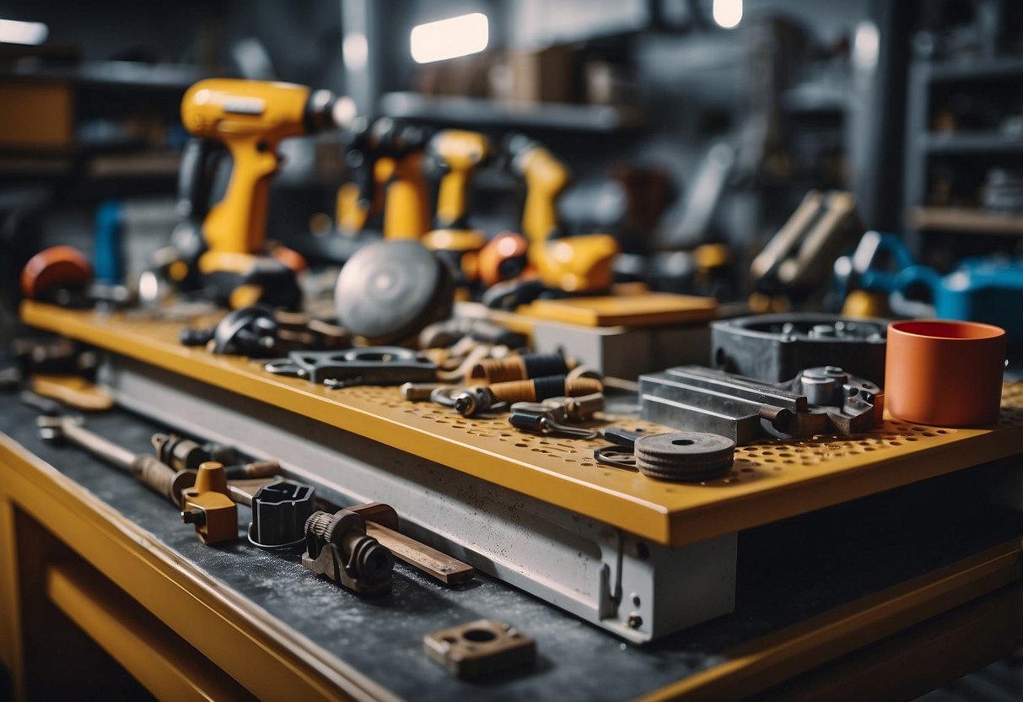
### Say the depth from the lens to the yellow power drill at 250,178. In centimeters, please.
The camera is 155.4 cm from the yellow power drill at 250,178.

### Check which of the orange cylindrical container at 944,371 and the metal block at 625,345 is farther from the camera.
Probably the metal block.

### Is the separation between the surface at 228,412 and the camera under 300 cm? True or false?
true

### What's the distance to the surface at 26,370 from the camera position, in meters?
Estimated at 1.590 m.

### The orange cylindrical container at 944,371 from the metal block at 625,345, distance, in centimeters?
approx 31.0 cm

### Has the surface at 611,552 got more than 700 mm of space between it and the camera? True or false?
true

